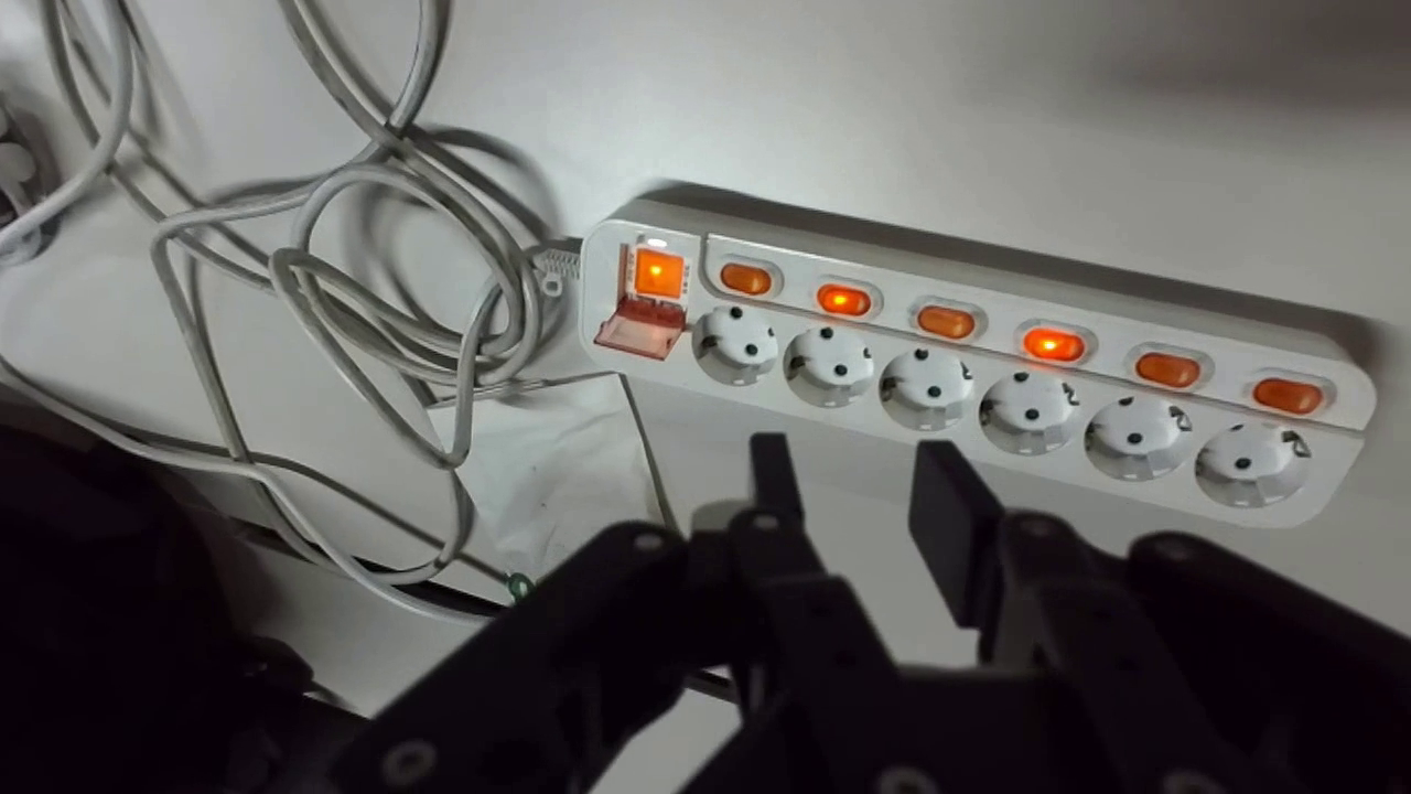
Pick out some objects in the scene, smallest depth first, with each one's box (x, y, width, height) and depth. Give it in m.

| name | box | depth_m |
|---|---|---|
| white power strip | [580, 201, 796, 326] | 0.312 |
| gray cable | [271, 248, 222, 222] | 0.368 |
| gray cable | [280, 0, 261, 383] | 0.387 |
| gray cable | [0, 0, 134, 253] | 0.428 |
| gray cable | [0, 355, 483, 270] | 0.541 |

